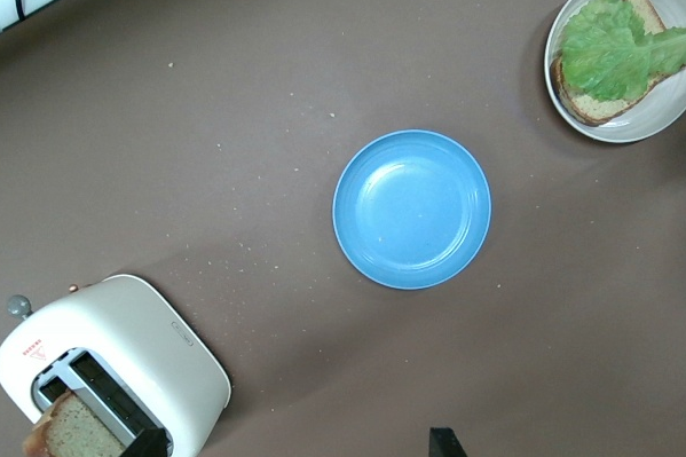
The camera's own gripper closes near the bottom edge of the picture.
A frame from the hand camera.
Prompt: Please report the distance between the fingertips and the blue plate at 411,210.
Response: 442mm

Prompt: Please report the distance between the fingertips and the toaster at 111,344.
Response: 342mm

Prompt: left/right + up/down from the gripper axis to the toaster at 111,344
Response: left by 205mm / down by 36mm

